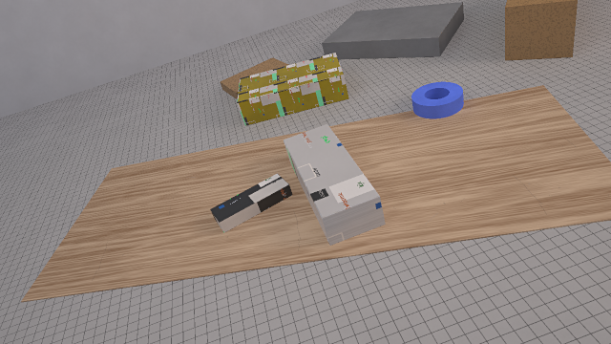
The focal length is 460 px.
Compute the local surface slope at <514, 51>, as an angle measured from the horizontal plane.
About 90°
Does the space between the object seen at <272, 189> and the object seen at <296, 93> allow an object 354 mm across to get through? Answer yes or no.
No
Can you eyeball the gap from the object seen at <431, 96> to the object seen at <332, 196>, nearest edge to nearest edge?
About 122 mm
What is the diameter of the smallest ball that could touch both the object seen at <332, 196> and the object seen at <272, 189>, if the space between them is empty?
About 13 mm
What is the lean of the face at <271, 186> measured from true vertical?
About 89°
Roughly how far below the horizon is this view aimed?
About 34°
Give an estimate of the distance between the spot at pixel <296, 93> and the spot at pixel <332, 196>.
About 278 mm
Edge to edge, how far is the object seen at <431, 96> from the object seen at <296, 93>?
About 109 mm
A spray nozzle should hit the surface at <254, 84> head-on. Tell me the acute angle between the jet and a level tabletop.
About 90°
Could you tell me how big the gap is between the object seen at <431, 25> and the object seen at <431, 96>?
About 130 mm
